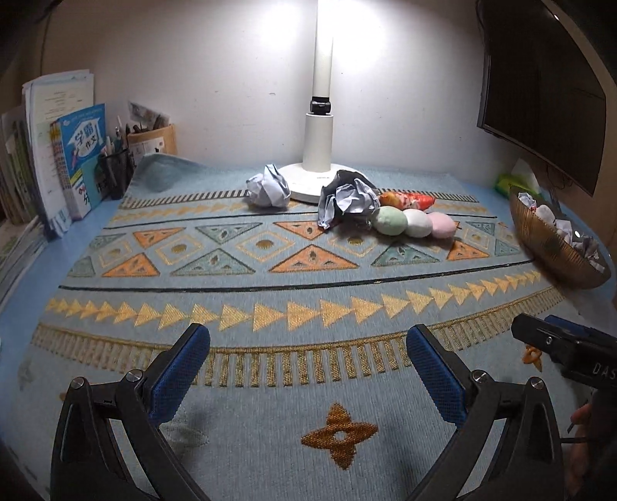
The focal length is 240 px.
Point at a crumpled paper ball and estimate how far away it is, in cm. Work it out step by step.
Position in the image: (268, 187)
Opposite edges: (253, 203), (285, 179)
Apparent size = sqrt((285 - 253)^2 + (203 - 179)^2) = 40 px
True size: about 5.1 cm
Depth = focal length * true size / apparent size = 240 * 5.1 / 40 = 30.6 cm
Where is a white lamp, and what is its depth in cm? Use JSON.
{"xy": [320, 135], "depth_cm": 34.3}
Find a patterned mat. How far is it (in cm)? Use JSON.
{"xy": [293, 277], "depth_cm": 21.0}
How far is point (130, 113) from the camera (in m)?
0.291
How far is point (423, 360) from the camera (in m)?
0.085
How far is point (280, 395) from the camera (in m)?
0.128
